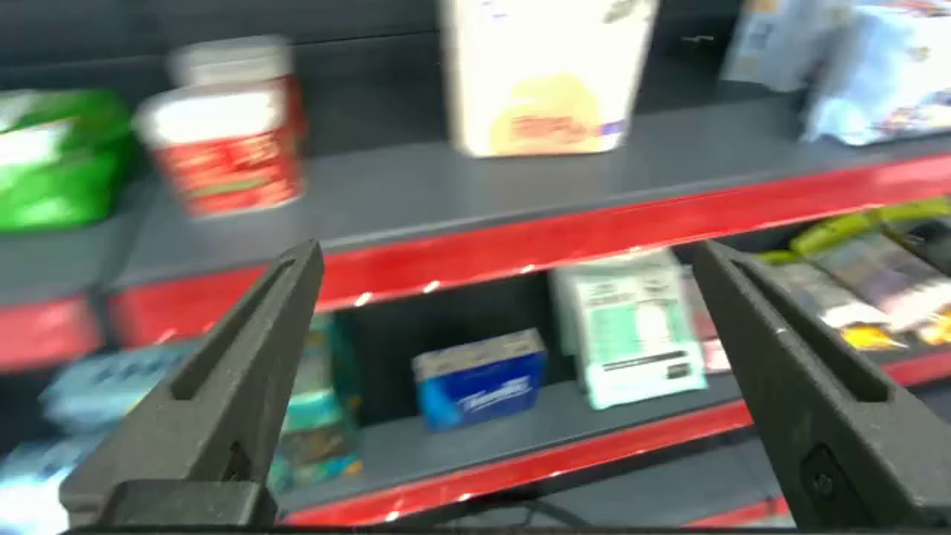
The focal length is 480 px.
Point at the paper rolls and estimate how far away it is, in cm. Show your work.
Position in the image: (547, 75)
Opposite edges: (446, 78), (641, 78)
Apparent size = 641 - 446 = 195 px
Physical size ~ 17.1 cm
Depth = focal length * physical size / apparent size = 480 * 17.1 / 195 = 42.1 cm
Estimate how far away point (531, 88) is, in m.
0.41
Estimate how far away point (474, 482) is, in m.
0.69
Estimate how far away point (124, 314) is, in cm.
36.0
